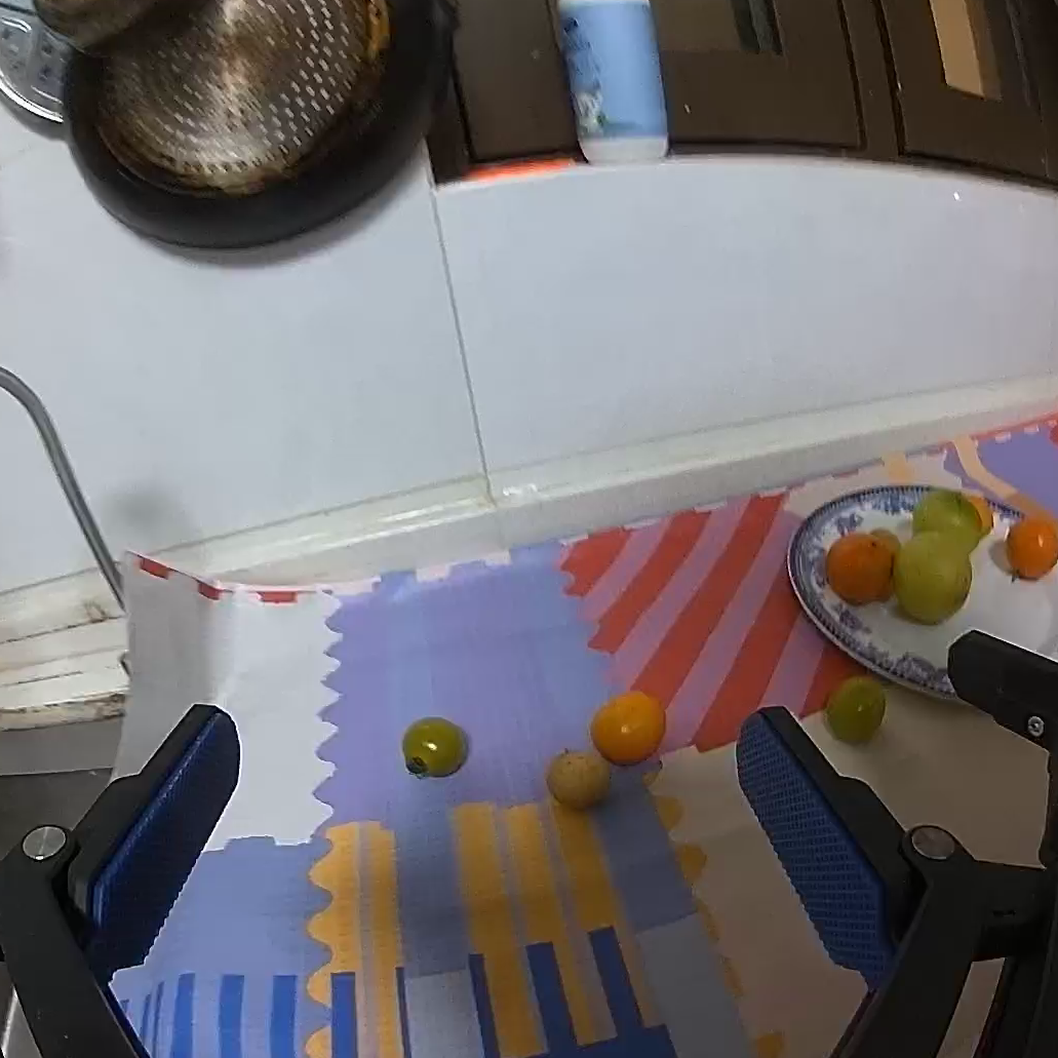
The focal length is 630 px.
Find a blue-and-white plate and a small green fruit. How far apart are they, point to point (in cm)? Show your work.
Blue-and-white plate: at (1027, 622), depth ≈ 26.4 cm
Small green fruit: at (434, 746), depth ≈ 27.0 cm
Difference across the image ≈ 34.0 cm
Depth difference = 27.0 - 26.4 = 0.6 cm
Total distance = √(difference across the image² + depth difference²) = √(34.0² + 0.6²) = 34.0 cm
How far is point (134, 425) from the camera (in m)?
0.359
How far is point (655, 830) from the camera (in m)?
0.232
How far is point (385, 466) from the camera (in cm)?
40.1
